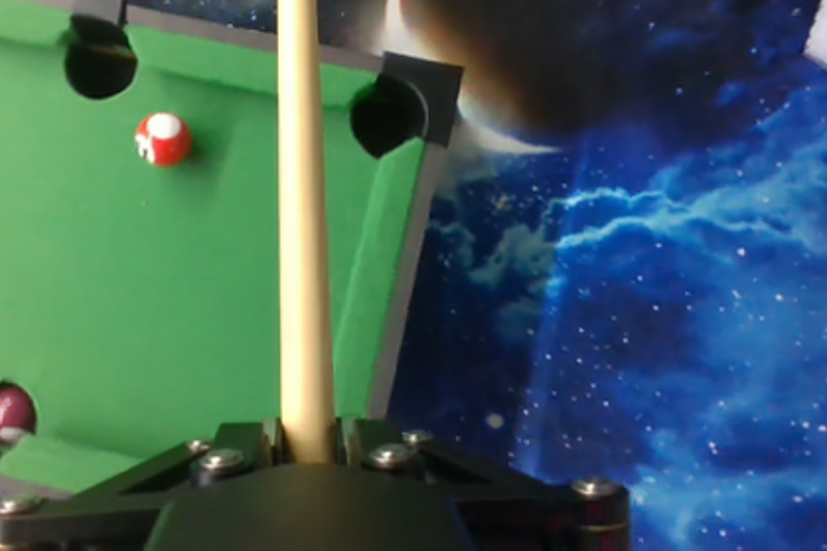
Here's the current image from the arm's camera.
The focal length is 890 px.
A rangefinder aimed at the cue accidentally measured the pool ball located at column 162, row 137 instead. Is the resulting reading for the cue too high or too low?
Too high
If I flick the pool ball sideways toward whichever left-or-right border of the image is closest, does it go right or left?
Left
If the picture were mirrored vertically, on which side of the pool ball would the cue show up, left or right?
Right
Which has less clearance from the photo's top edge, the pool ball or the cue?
The pool ball
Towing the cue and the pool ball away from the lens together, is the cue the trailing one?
Yes
